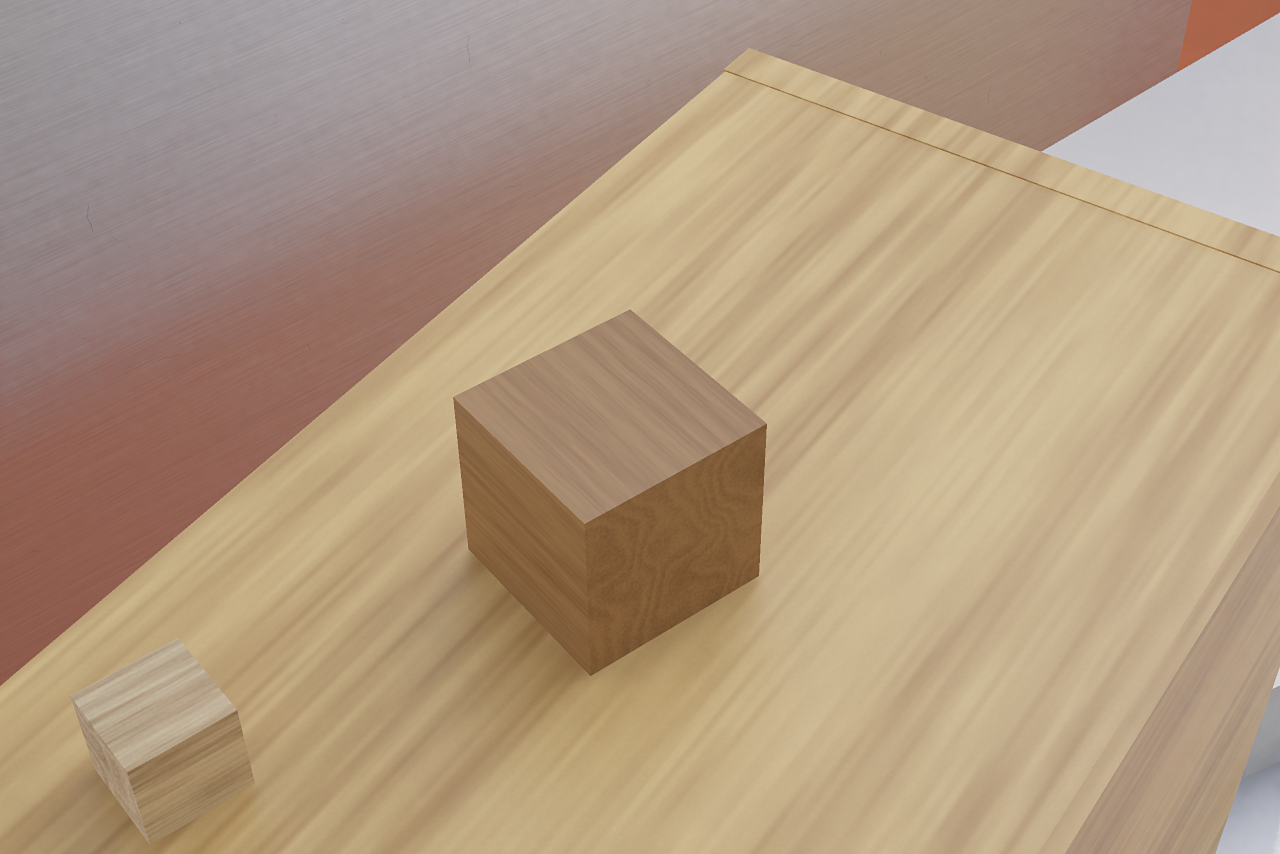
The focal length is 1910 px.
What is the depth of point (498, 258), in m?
1.007
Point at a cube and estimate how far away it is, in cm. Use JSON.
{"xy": [611, 487], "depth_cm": 36.4}
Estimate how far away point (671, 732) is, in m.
0.377
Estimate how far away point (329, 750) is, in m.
0.374
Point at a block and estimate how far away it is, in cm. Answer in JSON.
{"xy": [164, 739], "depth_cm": 34.8}
